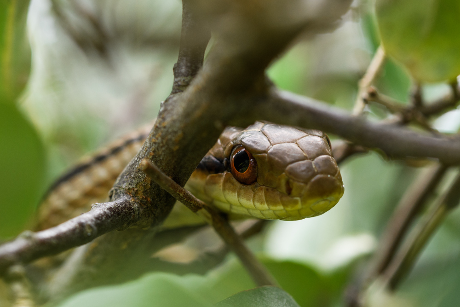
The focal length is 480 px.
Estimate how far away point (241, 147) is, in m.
0.089
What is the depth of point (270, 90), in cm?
6.1
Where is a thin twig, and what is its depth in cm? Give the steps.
Location: (214, 222)
Endpoints: (143, 160), (276, 284)
Span in pixels = √((276 − 143)² + (284 − 160)²) = 182 px
Physical span ≈ 3.2 cm
Distance = focal length × physical span ÷ span in pixels = 480 × 3.2 ÷ 182 = 8.4 cm
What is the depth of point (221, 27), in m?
0.057
